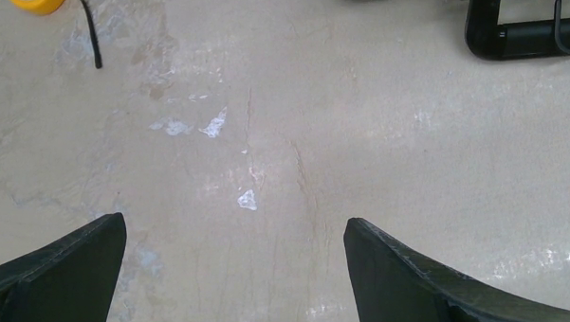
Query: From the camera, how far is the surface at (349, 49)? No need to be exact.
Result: 34 cm
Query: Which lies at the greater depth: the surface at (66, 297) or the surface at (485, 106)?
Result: the surface at (485, 106)
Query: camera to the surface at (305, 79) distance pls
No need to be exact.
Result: 34 cm
